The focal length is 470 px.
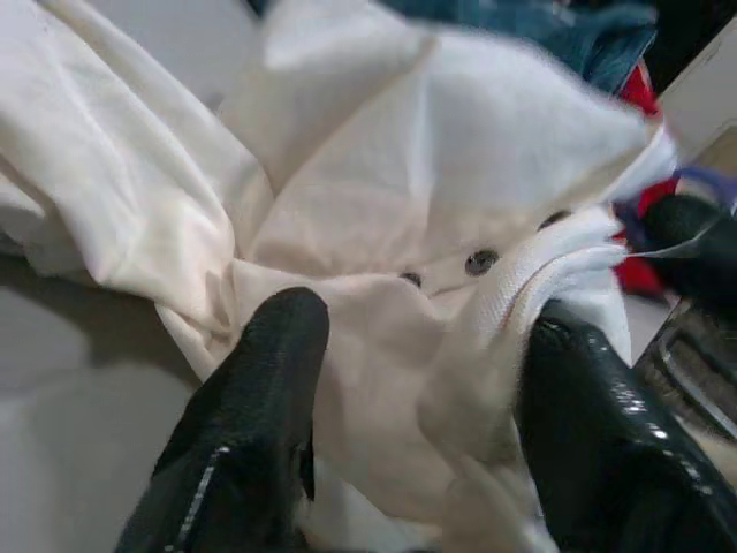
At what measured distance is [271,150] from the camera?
21.2cm

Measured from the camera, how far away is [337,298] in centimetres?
12.5

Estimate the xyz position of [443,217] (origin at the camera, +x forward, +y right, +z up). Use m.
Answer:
(0.148, 0.023, 0.019)

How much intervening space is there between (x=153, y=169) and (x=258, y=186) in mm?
43

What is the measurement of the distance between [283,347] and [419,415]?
38 mm

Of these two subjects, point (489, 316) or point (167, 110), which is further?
point (167, 110)

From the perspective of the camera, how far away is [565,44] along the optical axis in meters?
0.37

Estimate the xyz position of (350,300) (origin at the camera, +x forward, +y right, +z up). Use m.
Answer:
(0.122, -0.005, -0.006)

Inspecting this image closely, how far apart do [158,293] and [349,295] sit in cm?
7.0

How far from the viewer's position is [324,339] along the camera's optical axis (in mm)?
90

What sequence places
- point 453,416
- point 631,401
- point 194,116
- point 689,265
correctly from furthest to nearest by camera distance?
point 194,116 → point 689,265 → point 453,416 → point 631,401

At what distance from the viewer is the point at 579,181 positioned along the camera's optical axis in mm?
138

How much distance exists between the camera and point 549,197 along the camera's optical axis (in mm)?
138

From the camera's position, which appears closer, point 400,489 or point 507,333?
point 507,333

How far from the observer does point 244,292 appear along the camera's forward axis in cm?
15.3

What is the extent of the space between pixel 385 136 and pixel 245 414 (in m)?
0.12

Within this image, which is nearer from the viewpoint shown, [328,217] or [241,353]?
[241,353]

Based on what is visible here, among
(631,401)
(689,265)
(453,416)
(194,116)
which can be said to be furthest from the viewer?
(194,116)

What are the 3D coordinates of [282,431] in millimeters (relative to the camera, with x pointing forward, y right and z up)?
(65, -12, -21)

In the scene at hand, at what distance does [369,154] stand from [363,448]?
0.10 m

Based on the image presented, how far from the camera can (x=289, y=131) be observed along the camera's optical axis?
0.21 metres

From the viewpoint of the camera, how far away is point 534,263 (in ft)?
0.27

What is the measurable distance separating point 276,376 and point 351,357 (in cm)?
4.6
